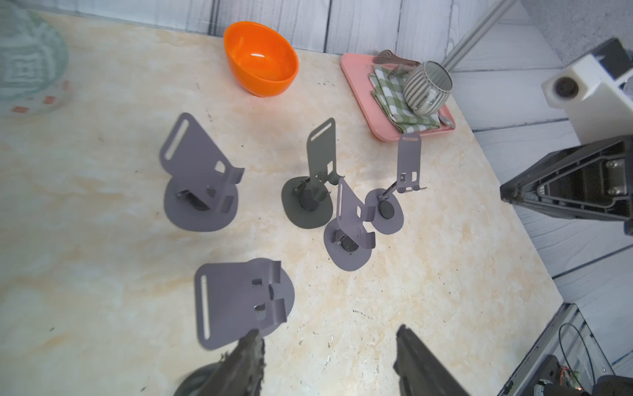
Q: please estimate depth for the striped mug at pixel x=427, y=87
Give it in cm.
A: 46.5 cm
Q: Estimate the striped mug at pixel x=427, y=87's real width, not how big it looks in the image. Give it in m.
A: 0.095 m
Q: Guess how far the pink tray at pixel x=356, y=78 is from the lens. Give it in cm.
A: 49.5 cm
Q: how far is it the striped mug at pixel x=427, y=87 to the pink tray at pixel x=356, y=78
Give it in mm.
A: 150 mm
